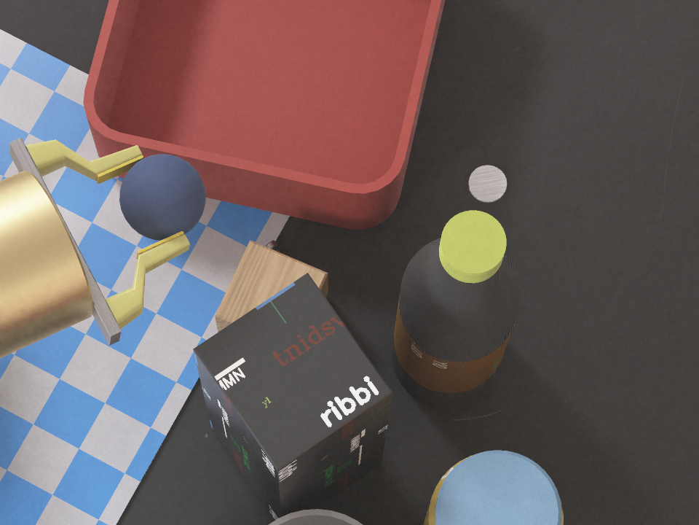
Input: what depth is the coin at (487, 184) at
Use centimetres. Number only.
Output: 126.9
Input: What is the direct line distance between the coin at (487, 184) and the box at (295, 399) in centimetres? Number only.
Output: 27.3
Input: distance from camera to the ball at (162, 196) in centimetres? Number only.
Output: 101.6
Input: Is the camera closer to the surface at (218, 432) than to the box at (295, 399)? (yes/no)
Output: no
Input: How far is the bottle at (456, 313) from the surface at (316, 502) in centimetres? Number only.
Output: 17.5
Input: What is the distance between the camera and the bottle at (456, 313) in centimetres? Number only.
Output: 107.6
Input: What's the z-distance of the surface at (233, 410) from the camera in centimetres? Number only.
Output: 105.1
